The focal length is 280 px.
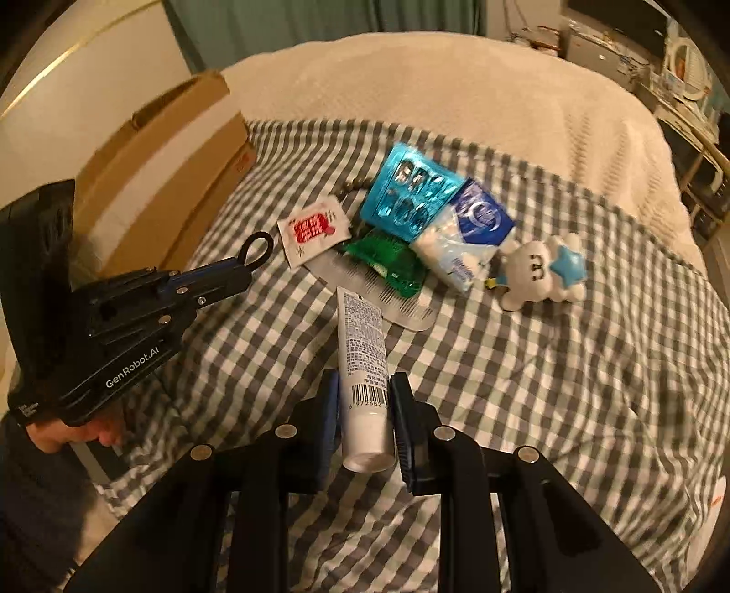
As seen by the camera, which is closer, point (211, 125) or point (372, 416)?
point (372, 416)

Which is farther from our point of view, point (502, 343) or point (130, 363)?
point (502, 343)

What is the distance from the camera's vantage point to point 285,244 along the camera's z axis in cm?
24.3

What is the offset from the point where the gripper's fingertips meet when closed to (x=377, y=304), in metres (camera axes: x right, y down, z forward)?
(0.009, -0.038, 0.080)

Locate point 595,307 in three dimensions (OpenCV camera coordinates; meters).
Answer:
(0.182, 0.001, 0.165)

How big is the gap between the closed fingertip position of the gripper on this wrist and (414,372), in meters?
0.059

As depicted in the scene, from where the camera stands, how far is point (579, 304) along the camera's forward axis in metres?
0.173

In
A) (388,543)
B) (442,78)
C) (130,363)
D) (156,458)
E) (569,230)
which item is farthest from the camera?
(442,78)

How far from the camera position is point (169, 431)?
0.564 ft

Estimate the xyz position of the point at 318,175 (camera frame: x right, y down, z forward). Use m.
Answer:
(-0.048, -0.140, 0.278)

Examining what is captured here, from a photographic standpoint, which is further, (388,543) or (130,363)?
(388,543)

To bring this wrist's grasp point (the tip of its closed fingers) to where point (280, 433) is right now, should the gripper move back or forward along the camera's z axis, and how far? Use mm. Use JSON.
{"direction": "back", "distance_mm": 51}

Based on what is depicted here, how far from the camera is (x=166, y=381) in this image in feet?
0.640

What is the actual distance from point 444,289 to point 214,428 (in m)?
0.205

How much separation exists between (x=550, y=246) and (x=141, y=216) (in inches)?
12.90

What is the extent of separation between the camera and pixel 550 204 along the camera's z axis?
21.4 cm

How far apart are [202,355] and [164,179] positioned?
0.164 metres

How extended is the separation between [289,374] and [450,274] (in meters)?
0.133

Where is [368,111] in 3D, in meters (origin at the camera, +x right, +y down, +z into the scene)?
(0.007, -0.247, 0.296)

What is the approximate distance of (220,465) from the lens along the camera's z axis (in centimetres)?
6.6

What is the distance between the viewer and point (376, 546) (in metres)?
0.130

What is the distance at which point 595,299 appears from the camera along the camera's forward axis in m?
0.167

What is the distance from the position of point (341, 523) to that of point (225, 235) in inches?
10.95

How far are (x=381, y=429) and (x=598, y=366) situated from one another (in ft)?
0.598

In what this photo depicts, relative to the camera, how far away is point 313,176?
279 mm

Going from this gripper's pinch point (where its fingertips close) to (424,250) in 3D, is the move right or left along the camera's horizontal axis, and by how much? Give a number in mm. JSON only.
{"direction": "right", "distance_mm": 40}

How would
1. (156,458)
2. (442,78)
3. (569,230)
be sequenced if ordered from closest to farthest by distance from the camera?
(156,458)
(569,230)
(442,78)
